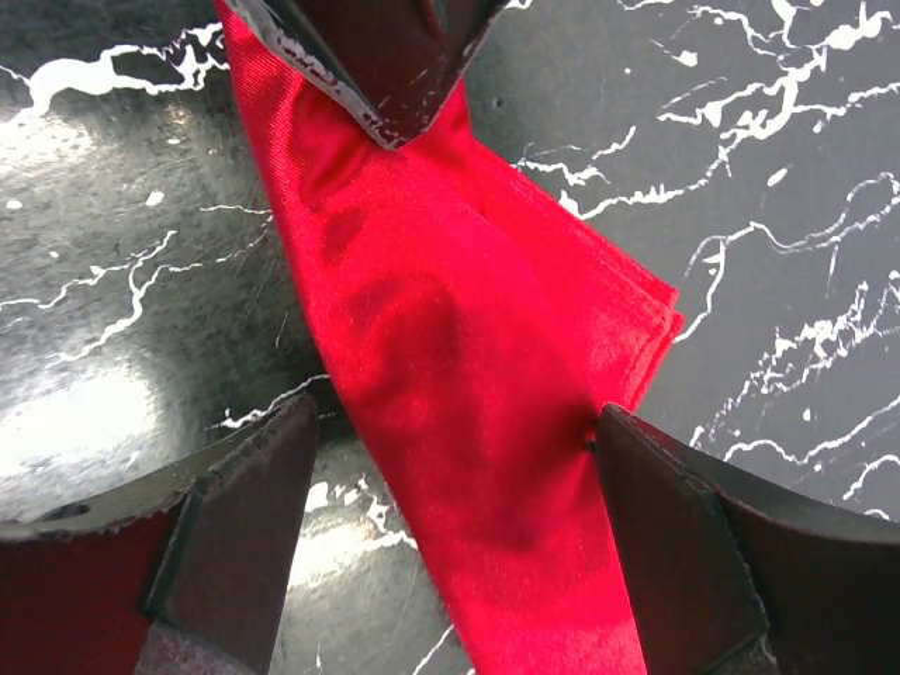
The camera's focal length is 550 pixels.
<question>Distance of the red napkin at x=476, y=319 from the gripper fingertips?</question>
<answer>0.027 m</answer>
